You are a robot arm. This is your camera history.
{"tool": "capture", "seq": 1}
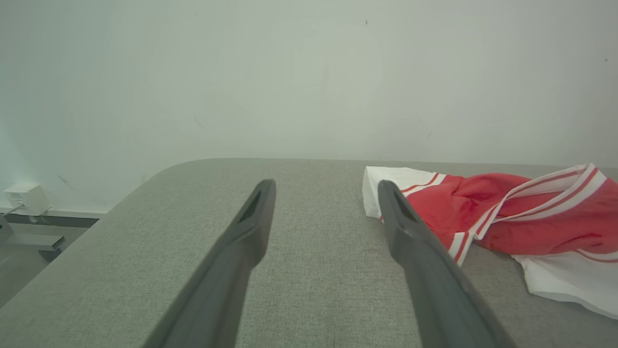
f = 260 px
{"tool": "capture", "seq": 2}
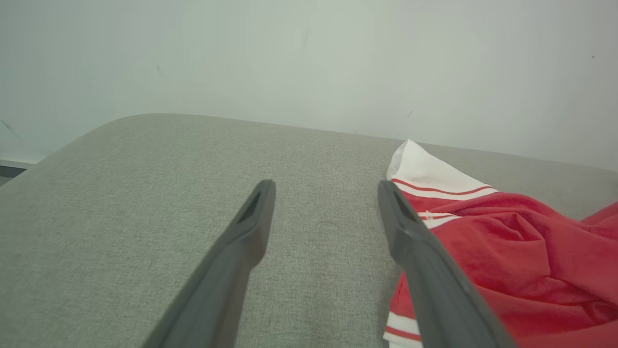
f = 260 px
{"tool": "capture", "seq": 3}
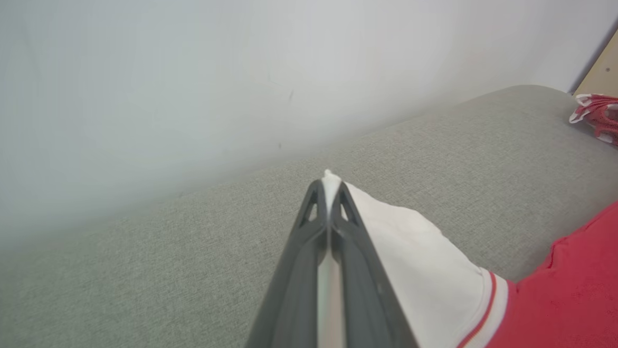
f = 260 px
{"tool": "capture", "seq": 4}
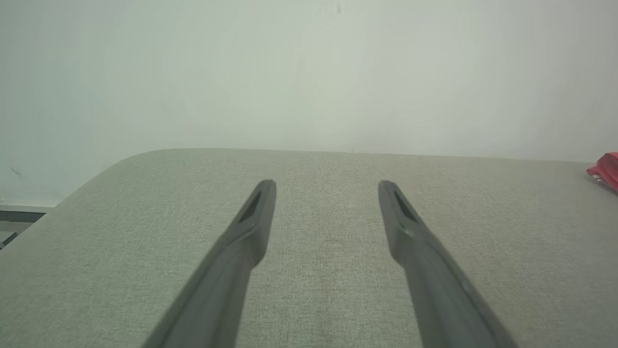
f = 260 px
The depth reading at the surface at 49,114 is 0.617 metres.
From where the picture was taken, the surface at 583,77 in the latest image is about 0.575 metres away.
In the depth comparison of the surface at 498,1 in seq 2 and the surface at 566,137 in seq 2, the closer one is the surface at 498,1 in seq 2.
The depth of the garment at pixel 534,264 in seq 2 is 0.186 metres.
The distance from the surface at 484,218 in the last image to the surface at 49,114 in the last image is 0.935 metres.
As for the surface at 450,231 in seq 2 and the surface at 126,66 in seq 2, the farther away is the surface at 126,66 in seq 2.
